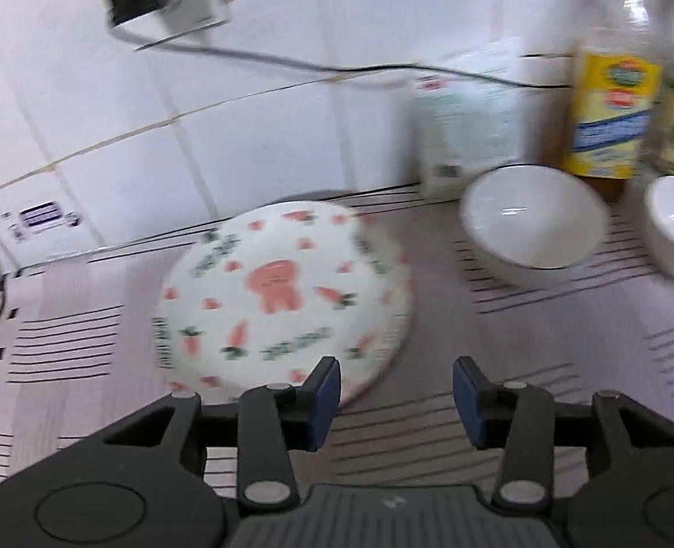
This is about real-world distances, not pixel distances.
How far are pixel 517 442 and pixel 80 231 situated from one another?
52.4 cm

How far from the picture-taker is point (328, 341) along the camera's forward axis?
324mm

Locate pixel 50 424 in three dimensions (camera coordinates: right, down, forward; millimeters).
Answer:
(-286, 146, 340)

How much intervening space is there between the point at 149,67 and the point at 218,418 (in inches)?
13.99

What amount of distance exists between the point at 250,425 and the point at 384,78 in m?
0.36

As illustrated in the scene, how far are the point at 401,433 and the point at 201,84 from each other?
339 mm

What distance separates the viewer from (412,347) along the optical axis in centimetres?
33.6

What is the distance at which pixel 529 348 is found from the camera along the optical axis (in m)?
0.32

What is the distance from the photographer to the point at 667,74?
1.021ft

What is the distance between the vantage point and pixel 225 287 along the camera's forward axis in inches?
14.78

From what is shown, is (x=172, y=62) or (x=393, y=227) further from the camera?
(x=393, y=227)

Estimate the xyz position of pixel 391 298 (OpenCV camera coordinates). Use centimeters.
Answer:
(4.0, 1.8, 31.9)

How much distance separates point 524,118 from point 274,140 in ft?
0.86

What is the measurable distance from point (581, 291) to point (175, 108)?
1.342 feet

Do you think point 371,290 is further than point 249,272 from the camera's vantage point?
No

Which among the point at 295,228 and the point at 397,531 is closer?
the point at 397,531

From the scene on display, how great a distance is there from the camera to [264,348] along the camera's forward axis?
1.085ft

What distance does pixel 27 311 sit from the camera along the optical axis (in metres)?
0.43

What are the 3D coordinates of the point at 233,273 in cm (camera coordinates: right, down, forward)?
(-9.3, 0.0, 38.2)

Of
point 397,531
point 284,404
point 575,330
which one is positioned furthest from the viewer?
point 575,330

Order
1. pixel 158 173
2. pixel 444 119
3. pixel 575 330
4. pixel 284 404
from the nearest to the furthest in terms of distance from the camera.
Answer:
pixel 284 404 → pixel 575 330 → pixel 444 119 → pixel 158 173

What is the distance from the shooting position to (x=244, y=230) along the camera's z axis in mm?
392

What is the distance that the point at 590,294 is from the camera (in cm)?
33.3
